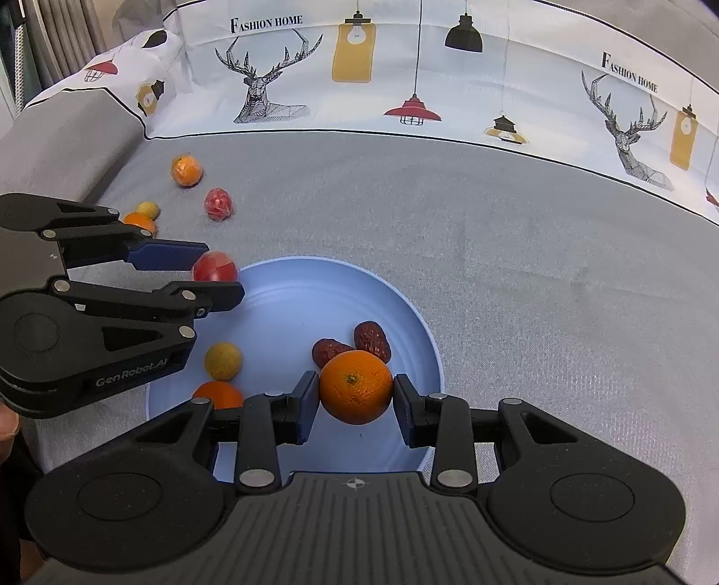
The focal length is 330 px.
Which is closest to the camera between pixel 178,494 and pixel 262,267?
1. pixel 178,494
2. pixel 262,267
1
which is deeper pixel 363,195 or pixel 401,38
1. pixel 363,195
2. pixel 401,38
2
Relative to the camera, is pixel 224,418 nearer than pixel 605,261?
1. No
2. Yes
2
